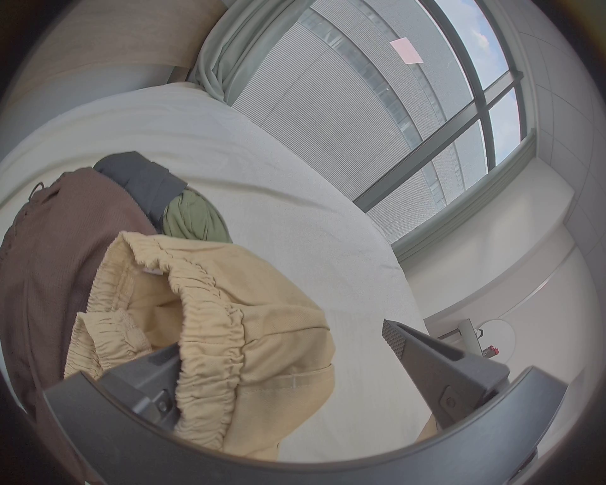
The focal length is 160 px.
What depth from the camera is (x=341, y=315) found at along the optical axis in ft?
1.202

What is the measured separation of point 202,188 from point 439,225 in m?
2.104

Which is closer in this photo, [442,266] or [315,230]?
[315,230]

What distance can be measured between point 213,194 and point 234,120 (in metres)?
0.584

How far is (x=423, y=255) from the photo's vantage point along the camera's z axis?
1.787 metres

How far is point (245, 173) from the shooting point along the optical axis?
1.386 ft

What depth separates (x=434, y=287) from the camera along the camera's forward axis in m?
1.570

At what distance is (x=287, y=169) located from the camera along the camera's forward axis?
683 millimetres

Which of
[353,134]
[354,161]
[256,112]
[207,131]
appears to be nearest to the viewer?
[207,131]

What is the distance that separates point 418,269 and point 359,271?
5.733 feet

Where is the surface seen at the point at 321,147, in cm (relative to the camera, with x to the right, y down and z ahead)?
(14.3, -69.5, 109.2)

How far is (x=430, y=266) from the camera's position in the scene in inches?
66.16

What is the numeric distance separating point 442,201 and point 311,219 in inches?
69.12

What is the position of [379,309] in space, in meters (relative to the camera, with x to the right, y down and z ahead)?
(0.271, 0.236, 0.520)

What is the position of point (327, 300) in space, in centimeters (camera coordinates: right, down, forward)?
(5.8, 13.3, 36.4)

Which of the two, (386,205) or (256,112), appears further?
(386,205)

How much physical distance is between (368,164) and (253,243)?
4.203 ft

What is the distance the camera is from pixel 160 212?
0.168 meters

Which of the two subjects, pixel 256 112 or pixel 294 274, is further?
pixel 256 112

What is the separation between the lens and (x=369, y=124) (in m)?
0.974

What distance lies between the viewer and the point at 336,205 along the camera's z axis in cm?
87.1

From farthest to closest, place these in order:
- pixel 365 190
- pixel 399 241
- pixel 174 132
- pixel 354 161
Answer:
pixel 399 241
pixel 365 190
pixel 354 161
pixel 174 132

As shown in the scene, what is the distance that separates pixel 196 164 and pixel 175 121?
0.213m
